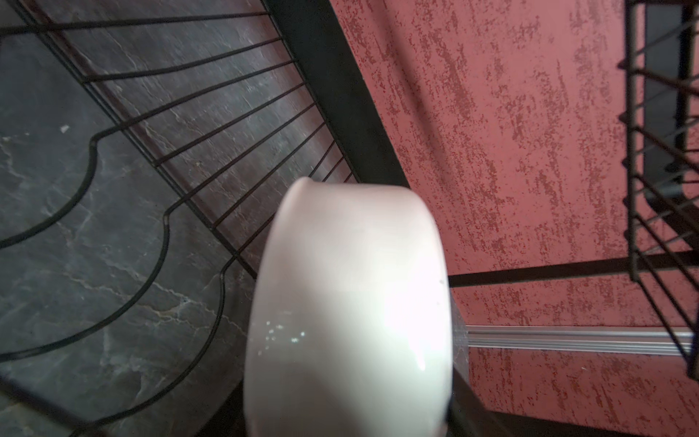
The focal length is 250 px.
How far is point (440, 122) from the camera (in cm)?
39.8
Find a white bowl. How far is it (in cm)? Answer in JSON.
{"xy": [375, 299], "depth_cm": 6.0}
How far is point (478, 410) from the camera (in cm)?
5.8
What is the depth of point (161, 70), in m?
0.137
